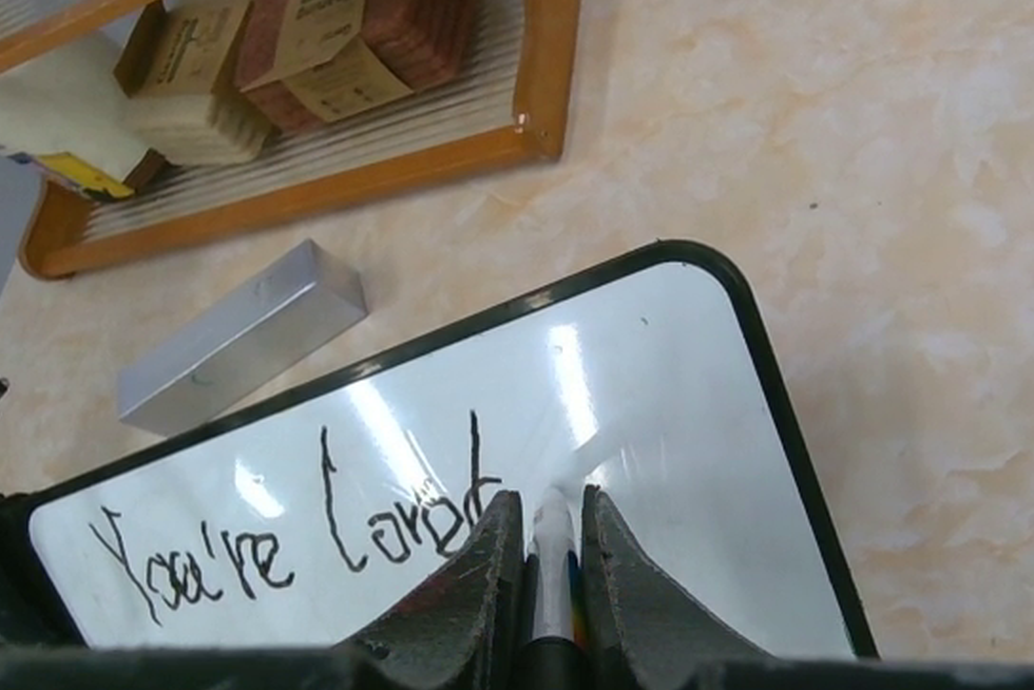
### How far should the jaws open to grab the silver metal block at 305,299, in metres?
0.054 m

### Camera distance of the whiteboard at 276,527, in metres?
0.253 m

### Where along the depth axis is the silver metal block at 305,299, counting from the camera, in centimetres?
42.7 cm

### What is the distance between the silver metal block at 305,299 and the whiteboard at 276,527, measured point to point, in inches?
8.2 in

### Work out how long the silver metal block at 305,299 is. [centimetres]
17.1 cm

